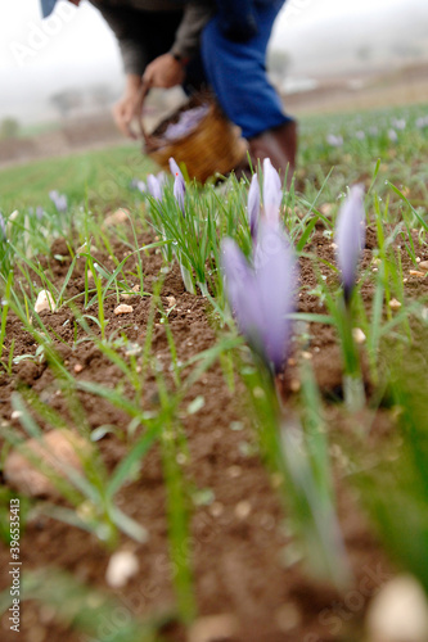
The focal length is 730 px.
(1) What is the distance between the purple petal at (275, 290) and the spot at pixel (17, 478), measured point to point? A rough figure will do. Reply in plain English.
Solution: I get 0.12 metres.
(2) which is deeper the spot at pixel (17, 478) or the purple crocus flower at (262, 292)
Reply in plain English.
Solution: The spot at pixel (17, 478) lies farther out.
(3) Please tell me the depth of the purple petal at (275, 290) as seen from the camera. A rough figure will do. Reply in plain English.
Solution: Estimated at 0.24 metres.
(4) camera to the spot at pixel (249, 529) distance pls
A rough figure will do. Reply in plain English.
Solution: The depth is 0.24 metres.
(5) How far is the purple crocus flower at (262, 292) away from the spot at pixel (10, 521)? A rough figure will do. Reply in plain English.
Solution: Approximately 0.12 metres.
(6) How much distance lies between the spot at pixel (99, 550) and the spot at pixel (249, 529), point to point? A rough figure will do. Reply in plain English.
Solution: Looks like 0.05 metres.
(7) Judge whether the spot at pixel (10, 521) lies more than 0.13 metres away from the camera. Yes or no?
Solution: Yes.
